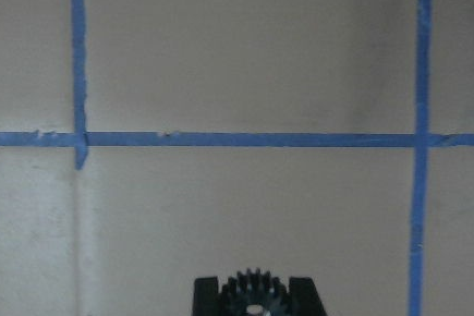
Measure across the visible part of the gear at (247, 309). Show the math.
True size ≈ 1.8 cm
Endpoints: (221, 311), (288, 307)
Size in pixels = √((288 − 221)² + (311 − 307)²) = 67 px
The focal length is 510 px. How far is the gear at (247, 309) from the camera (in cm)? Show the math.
Distance = focal length × true size / size in pixels = 510 × 1.8 / 67 = 13.7 cm
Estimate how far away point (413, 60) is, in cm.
36.3
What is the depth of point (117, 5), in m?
0.35
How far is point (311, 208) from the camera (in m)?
0.37
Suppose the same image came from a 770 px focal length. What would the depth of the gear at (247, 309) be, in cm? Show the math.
Distance = focal length × true size / size in pixels = 770 × 1.8 / 67 = 20.7 cm
